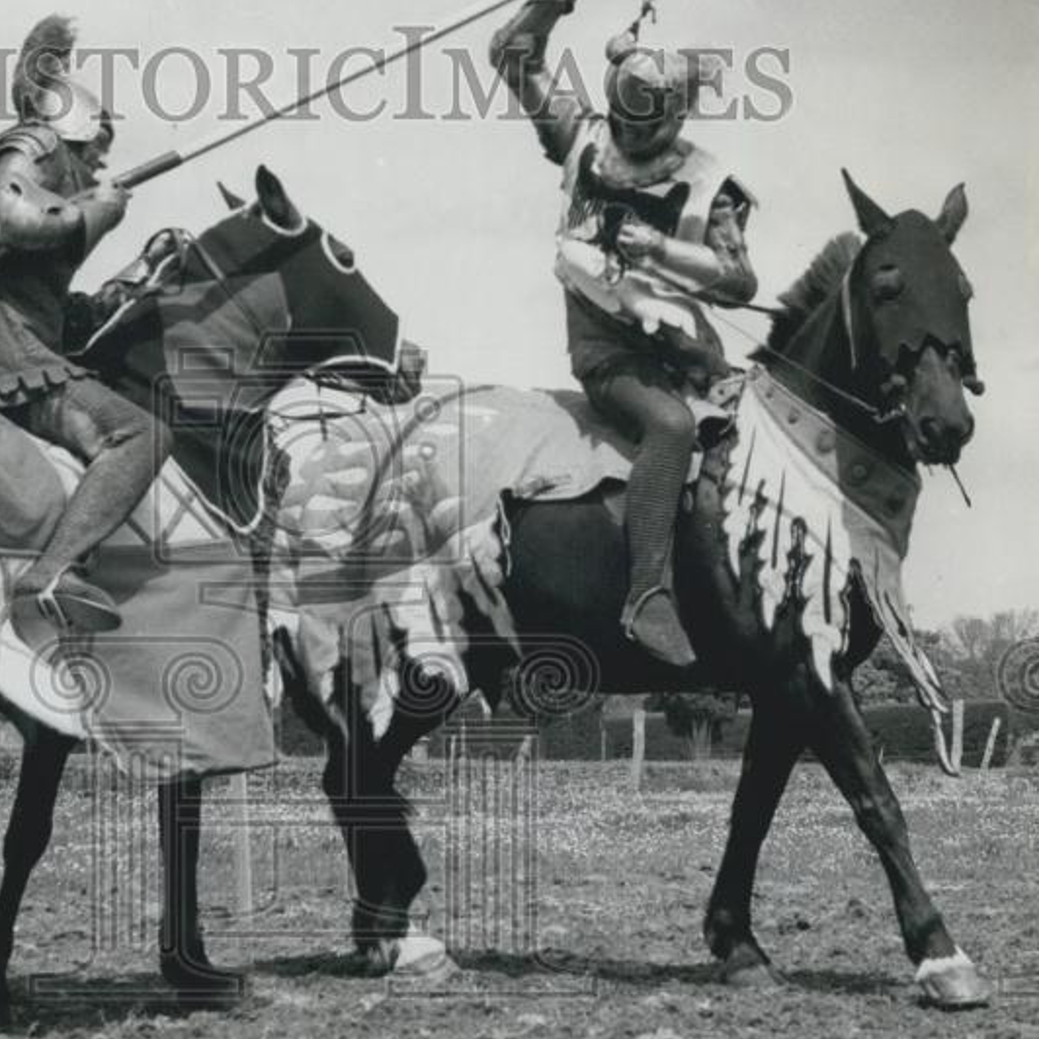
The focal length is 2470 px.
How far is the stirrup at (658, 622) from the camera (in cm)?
800.0
